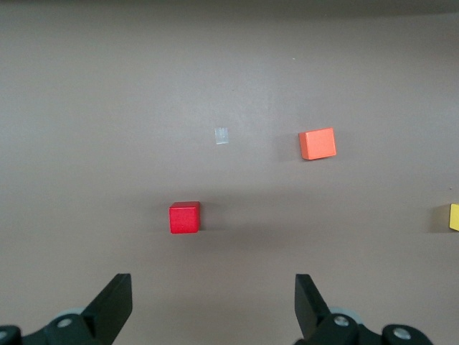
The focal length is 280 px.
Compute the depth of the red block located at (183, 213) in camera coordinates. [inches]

18.6 inches

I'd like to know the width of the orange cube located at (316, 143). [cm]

5.8 centimeters

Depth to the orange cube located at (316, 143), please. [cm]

48.8 centimeters

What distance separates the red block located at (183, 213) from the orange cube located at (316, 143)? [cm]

26.1 centimeters

